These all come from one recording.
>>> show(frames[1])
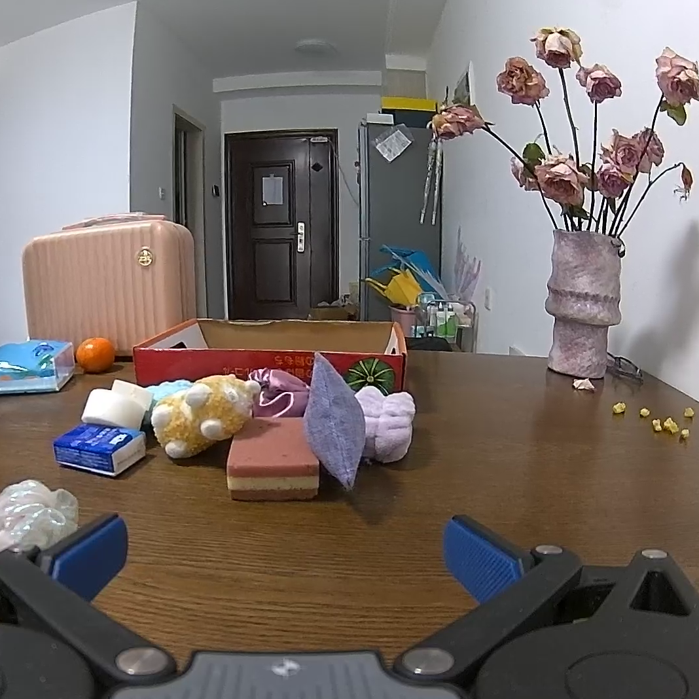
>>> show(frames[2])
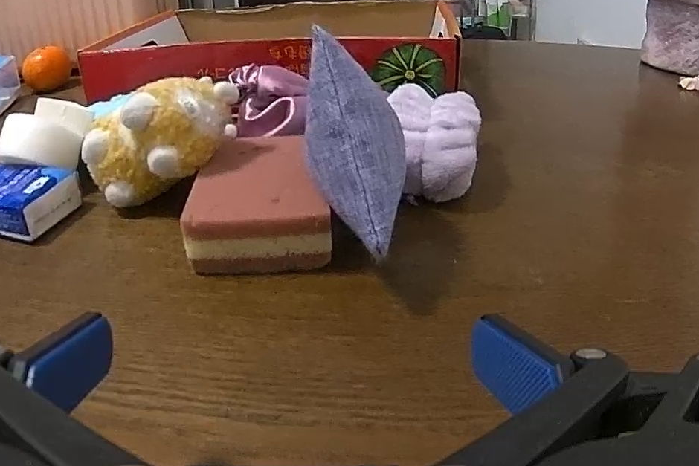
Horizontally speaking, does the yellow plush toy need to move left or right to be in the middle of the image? right
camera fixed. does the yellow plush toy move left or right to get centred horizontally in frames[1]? right
